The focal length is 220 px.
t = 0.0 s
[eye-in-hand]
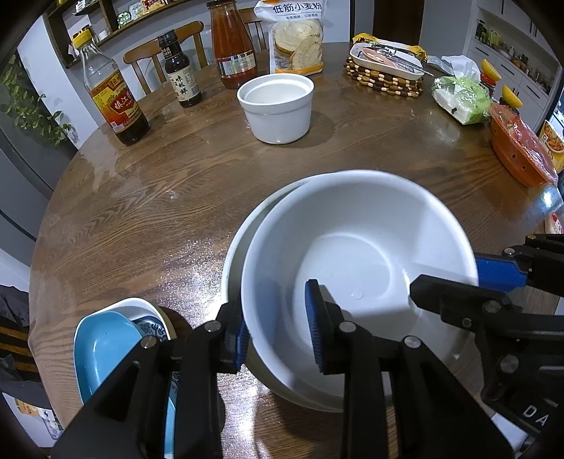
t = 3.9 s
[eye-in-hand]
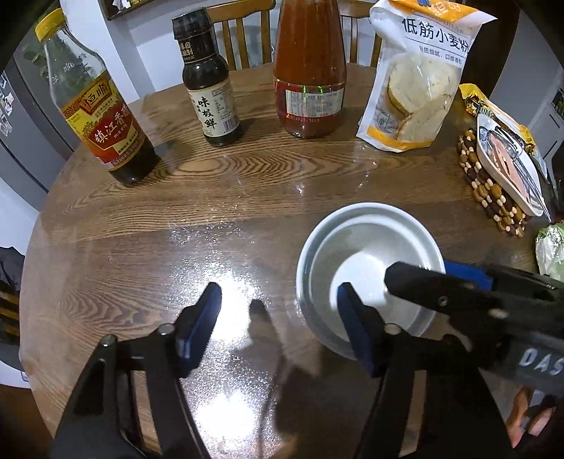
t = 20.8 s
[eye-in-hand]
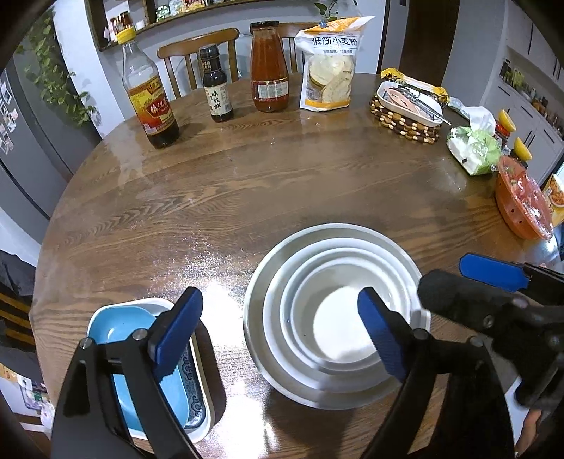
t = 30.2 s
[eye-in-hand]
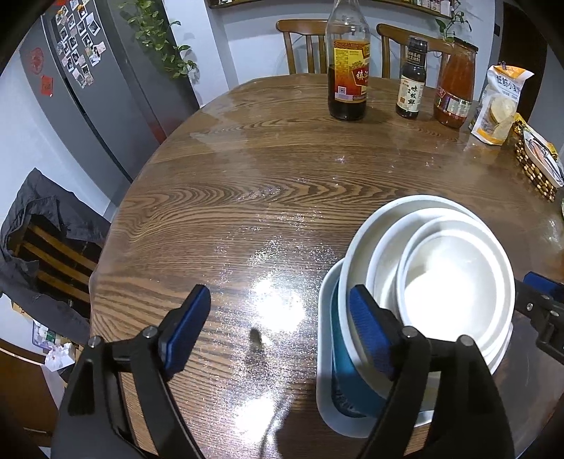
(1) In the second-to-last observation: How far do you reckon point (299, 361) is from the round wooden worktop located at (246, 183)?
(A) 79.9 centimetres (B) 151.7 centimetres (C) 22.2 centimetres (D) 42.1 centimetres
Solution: C
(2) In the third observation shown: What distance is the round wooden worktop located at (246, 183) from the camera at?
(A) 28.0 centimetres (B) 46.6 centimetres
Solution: A
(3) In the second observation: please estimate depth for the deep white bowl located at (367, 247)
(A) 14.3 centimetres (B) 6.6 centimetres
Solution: A
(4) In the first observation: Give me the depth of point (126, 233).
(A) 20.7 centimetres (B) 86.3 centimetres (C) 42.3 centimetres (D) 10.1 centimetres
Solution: A
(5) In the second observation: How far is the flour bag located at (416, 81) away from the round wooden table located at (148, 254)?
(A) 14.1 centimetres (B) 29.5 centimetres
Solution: B
